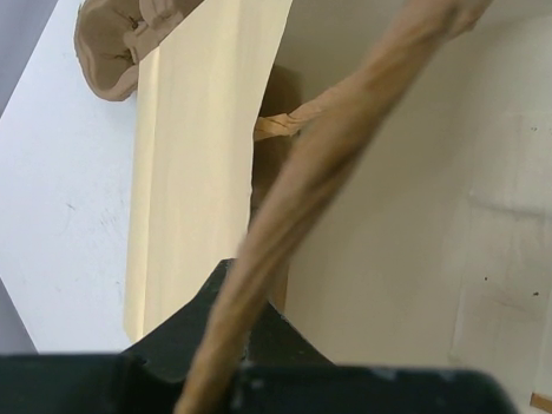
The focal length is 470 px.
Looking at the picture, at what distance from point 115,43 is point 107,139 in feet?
0.342

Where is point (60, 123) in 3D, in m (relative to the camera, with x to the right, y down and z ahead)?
(-0.258, -0.100, 0.545)

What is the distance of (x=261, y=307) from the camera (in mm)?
103

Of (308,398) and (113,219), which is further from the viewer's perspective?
(113,219)

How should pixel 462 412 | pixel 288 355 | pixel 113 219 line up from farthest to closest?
1. pixel 113 219
2. pixel 288 355
3. pixel 462 412

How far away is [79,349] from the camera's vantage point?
0.542 meters

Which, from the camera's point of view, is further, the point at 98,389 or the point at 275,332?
the point at 275,332

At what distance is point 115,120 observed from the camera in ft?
1.622

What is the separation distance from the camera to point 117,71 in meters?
0.440

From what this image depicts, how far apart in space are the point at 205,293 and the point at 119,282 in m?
0.422

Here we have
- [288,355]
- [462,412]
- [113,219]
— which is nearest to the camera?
[462,412]

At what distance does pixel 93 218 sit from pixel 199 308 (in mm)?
460

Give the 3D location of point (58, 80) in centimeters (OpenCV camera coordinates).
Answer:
(-26.0, -15.1, 54.4)

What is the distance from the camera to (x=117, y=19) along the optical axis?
442mm

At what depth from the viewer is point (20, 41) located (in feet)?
1.936

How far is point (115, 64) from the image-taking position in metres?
0.442

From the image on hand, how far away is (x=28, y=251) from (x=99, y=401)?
0.642 m

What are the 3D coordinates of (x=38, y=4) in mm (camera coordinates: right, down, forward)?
(-297, -254, 568)

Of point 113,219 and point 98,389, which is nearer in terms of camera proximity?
point 98,389

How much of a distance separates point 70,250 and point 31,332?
0.147 metres

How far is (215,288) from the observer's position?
0.116 metres

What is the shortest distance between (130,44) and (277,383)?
19.03 inches

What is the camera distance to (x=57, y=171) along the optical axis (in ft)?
1.813
